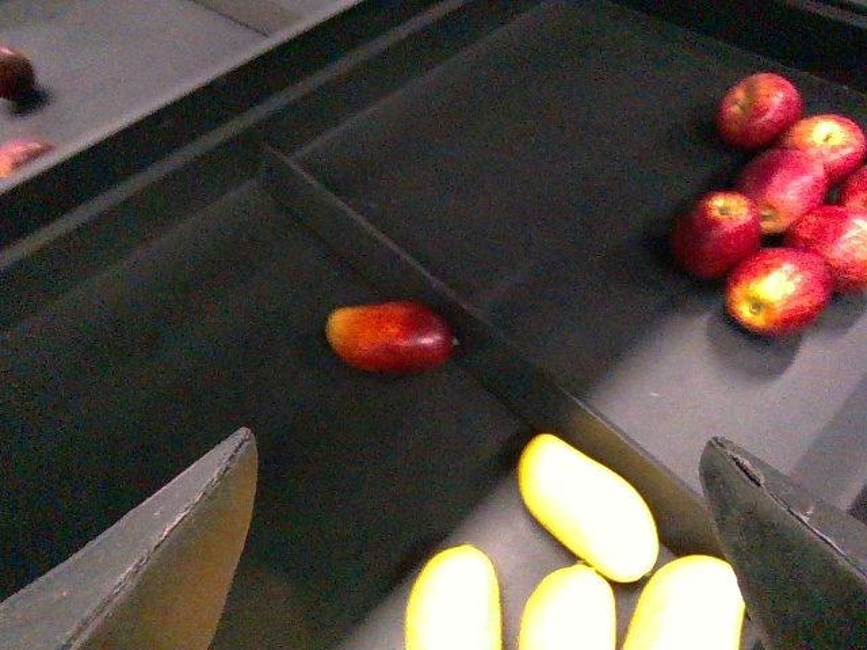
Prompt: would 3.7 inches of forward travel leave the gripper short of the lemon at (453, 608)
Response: Yes

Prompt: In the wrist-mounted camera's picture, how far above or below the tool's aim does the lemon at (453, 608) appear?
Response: Down 10.8 inches

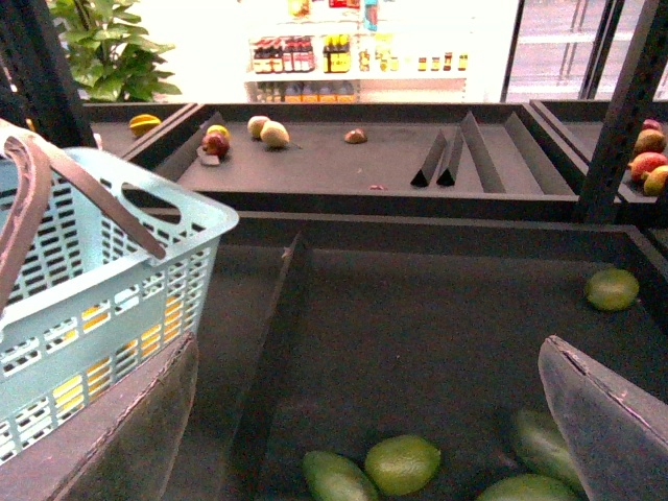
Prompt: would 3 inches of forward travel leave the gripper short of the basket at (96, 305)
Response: Yes

